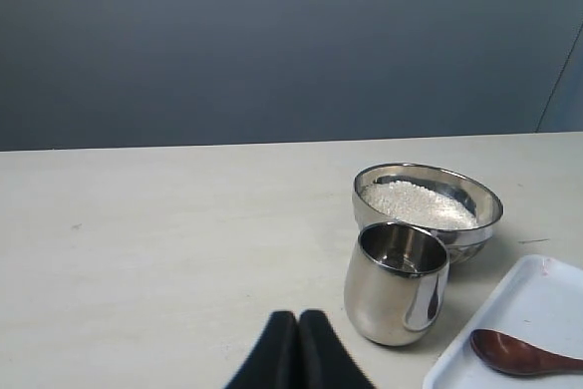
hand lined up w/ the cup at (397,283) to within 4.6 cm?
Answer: no
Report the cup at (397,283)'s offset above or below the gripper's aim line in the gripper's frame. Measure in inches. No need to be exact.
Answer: It's 3 in down in the gripper's frame.
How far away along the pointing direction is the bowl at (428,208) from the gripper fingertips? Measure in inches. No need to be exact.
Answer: Looks like 12 in.
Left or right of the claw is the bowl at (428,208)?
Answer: The answer is right.
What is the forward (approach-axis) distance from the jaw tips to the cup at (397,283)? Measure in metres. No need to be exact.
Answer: Looks like 0.16 m.
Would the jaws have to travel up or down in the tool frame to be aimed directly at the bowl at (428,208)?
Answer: Move down.
